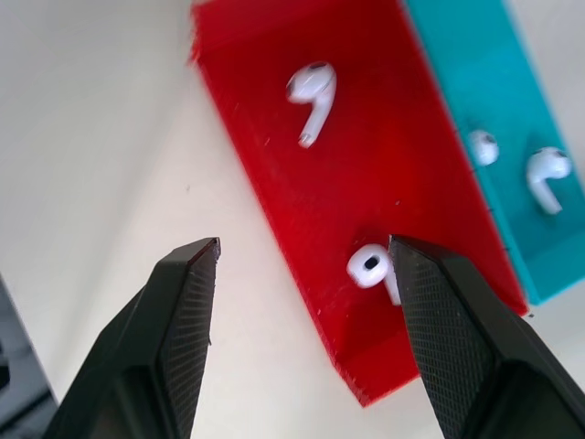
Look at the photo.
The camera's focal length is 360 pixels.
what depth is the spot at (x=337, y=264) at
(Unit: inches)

The depth is 7.9 in.

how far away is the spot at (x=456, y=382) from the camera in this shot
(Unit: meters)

Approximately 0.066 m.

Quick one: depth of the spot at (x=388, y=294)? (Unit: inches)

7.9 in, roughly.

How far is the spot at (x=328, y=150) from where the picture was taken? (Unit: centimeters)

Somewhere near 20.2 cm.

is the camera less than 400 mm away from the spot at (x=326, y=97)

yes

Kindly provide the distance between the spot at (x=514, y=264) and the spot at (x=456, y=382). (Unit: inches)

6.3 in

